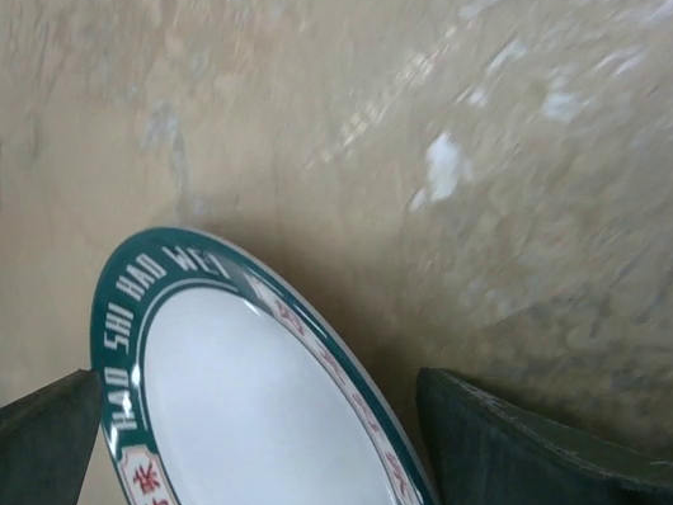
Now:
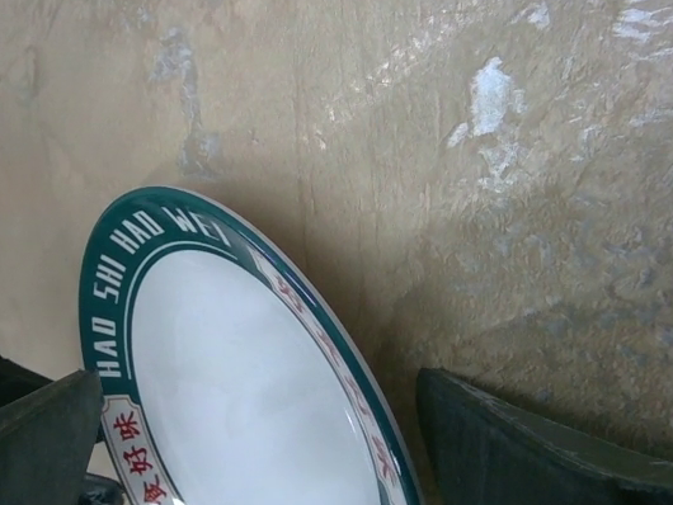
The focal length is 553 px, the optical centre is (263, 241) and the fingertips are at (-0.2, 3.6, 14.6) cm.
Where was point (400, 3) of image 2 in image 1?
[359, 83]
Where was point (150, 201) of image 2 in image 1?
[151, 242]
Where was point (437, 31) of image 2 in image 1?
[393, 108]
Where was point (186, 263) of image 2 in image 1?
[190, 302]
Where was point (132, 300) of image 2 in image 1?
[142, 347]
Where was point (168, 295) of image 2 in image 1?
[175, 335]
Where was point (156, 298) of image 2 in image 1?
[165, 341]
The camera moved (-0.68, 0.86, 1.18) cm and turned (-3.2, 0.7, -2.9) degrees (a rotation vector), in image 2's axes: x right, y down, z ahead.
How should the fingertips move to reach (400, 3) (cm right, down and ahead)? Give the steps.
In image 1: (359, 83)
Lens distortion: small
Without the rotation = (359, 83) rotated by (3.2, -0.7, 2.9) degrees = (362, 54)
Parallax in y = 54 - 3 = 51 px
Pixels from centre = 54 - 241 = -187 px
Depth = (focal length * move down - pixels from centre * move ahead) / parallax = (553 * 0.86 - (-187) * 1.18) / 51 = (475.58 - (-220.66)) / 51 = 696.24 / 51 = 13.7 cm
Right of the camera = (x - centre x) * depth / focal length = (400 - 263) * 13.7 / 553 = 3.4 cm
Down from the camera = (y - centre y) * depth / focal length = (3 - 241) * 13.7 / 553 = -5.9 cm
Offset = (right, down, depth) - fingertips = (3.4, -5.9, 13.7) - (-0.2, 3.6, 14.6) = (3.6, -9.5, -0.9) cm
Between the fingers? no
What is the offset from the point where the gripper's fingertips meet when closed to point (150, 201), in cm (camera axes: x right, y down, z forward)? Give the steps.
In image 1: (151, 242)
Lens distortion: small
Without the rotation = (151, 242) rotated by (3.2, -0.7, 2.9) degrees = (145, 205)
Parallax in x = 145 - 150 = -5 px, too small to triangulate
Estimated depth ≈ 19.9 cm
Right of the camera = (x - centre x) * depth / focal length = (150 - 263) * 19.9 / 553 = -4.1 cm
Down from the camera = (y - centre y) * depth / focal length = (201 - 241) * 19.9 / 553 = -1.4 cm
Offset = (right, down, depth) - fingertips = (-4.1, -1.4, 19.9) - (-0.2, 3.6, 14.6) = (-3.9, -5.0, 5.3) cm
Between the fingers? no
